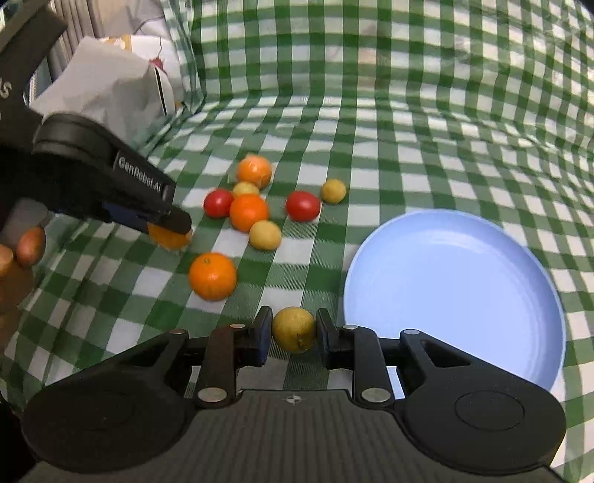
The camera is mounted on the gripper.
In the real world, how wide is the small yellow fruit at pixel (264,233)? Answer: 0.029m
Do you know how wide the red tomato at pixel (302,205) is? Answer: 0.034m
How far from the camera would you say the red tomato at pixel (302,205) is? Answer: 0.266m
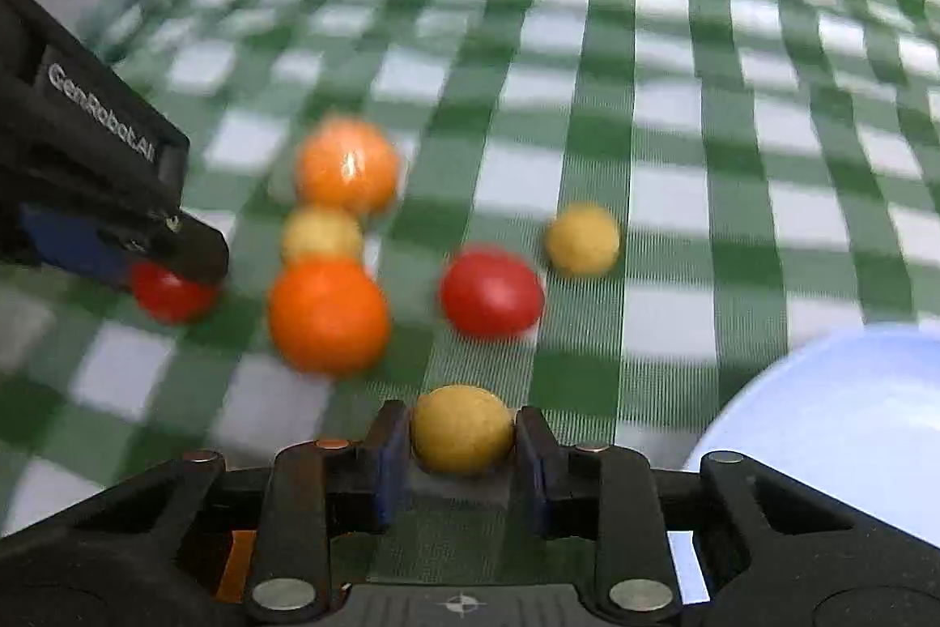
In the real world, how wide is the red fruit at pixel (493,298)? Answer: 0.033m
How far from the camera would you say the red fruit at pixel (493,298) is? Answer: 0.187m
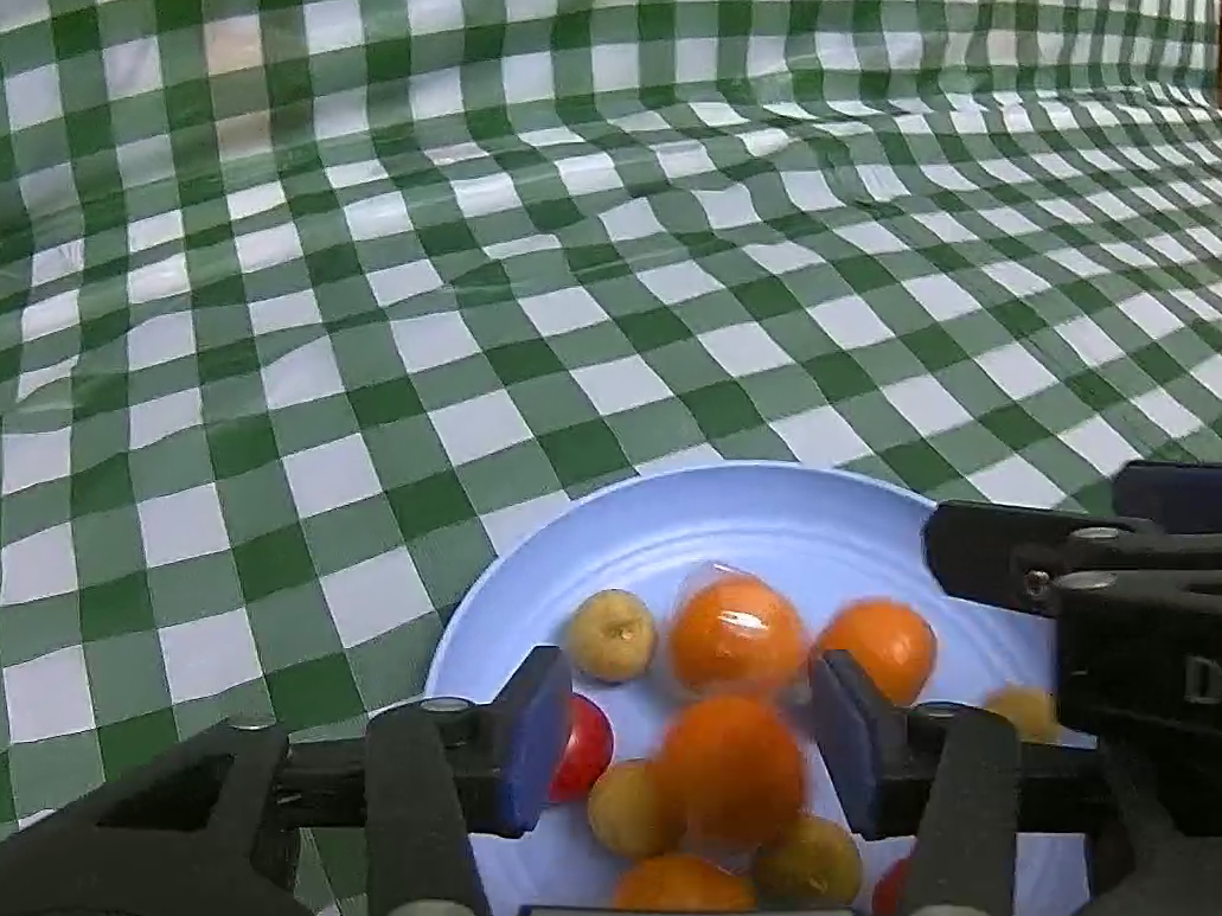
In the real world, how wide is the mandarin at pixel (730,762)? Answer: 0.033m
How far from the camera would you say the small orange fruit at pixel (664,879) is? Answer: 0.189m
